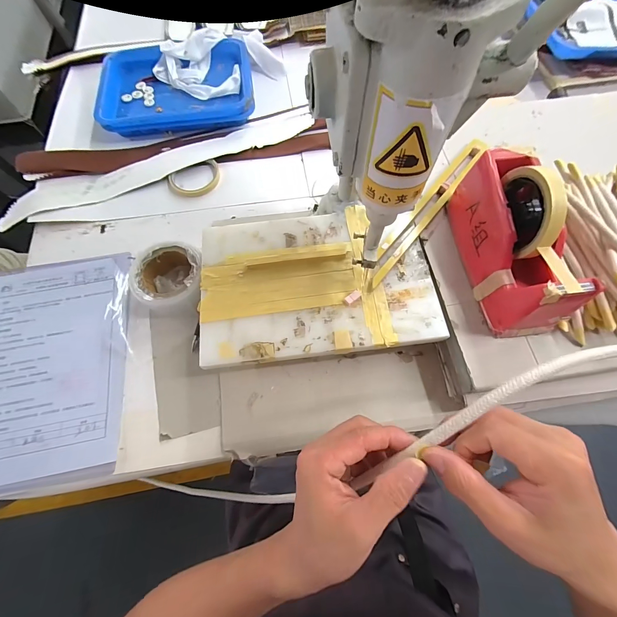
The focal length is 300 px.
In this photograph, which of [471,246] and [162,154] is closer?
[471,246]

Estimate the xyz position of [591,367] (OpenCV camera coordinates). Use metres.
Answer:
(0.326, 0.068, 0.350)

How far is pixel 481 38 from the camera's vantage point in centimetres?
15.2

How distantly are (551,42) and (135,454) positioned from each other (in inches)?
37.99

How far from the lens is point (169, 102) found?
58.0cm

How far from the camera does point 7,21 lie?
4.373 ft

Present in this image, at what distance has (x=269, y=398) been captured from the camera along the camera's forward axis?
15.71 inches

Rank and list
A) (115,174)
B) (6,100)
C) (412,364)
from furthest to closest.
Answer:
(6,100) > (115,174) > (412,364)

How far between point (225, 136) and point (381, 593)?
69.1cm

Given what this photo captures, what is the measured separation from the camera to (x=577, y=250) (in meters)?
0.36

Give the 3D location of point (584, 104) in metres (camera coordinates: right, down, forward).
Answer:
(0.462, -0.341, 0.510)

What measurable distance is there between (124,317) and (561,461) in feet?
1.62

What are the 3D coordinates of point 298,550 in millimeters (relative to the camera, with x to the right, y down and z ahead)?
(-7, 174, 219)

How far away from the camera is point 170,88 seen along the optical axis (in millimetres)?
590

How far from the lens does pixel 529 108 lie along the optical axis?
50.8cm

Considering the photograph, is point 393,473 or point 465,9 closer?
point 465,9

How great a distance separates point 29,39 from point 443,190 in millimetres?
2117

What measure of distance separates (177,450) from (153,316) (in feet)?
0.62

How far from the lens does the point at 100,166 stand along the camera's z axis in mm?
535

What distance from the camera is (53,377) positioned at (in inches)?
15.99

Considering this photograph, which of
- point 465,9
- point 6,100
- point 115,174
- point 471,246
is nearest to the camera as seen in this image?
point 465,9

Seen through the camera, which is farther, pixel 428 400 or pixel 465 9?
pixel 428 400

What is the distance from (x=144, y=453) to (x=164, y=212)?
1.211 feet
